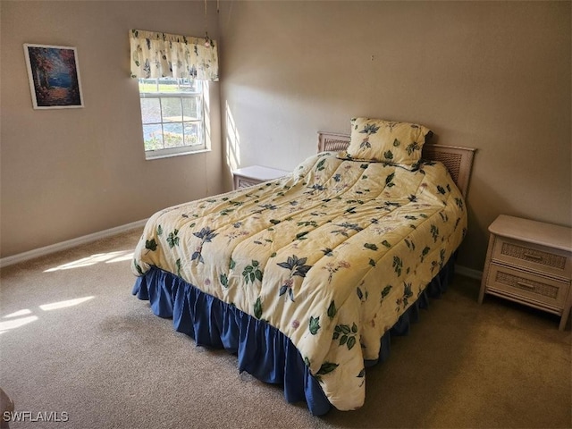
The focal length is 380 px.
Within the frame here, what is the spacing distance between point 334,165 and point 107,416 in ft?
7.38

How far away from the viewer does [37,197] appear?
3.06 m

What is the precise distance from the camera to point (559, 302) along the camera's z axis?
2314 millimetres

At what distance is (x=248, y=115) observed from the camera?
4078 millimetres

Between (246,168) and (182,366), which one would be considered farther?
(246,168)

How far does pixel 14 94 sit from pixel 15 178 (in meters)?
0.63

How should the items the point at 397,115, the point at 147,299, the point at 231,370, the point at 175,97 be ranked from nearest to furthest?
the point at 231,370 < the point at 147,299 < the point at 397,115 < the point at 175,97

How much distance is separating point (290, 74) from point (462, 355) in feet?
9.15

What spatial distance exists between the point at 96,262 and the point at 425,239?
2516 millimetres

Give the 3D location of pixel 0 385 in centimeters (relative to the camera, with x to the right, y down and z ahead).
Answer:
(-138, 83, 183)

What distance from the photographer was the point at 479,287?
2861 millimetres

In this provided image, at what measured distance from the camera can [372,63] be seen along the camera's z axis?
3.14 meters

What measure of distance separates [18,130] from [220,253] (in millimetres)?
2095

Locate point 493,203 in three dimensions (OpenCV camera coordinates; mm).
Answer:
(1553, -83, 2828)

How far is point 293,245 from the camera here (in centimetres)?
190

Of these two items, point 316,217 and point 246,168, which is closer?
point 316,217

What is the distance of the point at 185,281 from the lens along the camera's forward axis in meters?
2.13

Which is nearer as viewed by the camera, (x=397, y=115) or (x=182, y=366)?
(x=182, y=366)

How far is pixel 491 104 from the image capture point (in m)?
2.68

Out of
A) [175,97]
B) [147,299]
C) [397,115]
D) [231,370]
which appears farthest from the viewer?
[175,97]

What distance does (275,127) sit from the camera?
12.8 feet

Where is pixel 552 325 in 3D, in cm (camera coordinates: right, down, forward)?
(171, 71, 242)

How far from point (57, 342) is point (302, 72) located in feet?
9.49
